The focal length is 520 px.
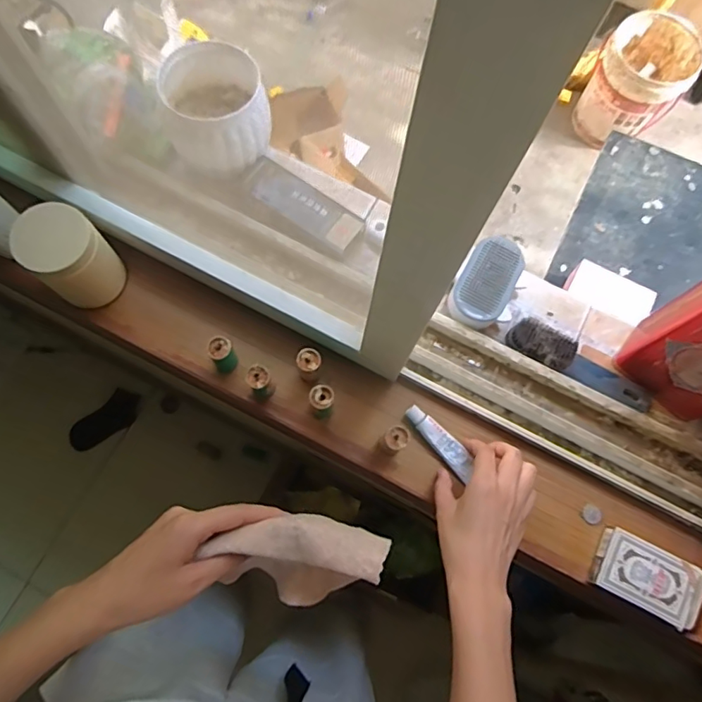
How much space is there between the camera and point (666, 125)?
229.8 cm

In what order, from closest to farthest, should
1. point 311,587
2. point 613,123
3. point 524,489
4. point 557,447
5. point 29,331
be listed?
point 311,587
point 524,489
point 557,447
point 29,331
point 613,123

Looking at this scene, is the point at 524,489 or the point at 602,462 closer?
the point at 524,489

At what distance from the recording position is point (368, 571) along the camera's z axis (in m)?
0.377

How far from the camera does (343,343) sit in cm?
51.9

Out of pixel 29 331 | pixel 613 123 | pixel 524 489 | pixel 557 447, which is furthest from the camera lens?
pixel 613 123

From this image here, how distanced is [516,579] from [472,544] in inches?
30.54

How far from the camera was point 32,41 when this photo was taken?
2.101 ft

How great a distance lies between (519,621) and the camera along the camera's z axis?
108.1 centimetres

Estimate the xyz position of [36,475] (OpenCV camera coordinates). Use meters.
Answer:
(-0.937, 0.370, 1.556)

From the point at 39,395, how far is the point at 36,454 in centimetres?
17.9

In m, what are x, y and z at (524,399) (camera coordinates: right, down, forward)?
(0.182, 0.051, 0.548)

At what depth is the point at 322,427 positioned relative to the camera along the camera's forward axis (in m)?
0.541

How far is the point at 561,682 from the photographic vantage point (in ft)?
3.731

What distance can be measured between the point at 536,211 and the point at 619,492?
5.708ft

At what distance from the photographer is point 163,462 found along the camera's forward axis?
53.94 inches

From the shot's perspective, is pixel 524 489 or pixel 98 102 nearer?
pixel 524 489

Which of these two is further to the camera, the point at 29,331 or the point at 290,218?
the point at 29,331

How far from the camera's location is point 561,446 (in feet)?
1.815

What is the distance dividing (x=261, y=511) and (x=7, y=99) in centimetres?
39.6

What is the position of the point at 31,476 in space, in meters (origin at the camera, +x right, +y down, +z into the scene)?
(-0.949, 0.372, 1.553)

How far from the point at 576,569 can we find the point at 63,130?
65.1 centimetres

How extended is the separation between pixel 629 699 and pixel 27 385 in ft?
5.491
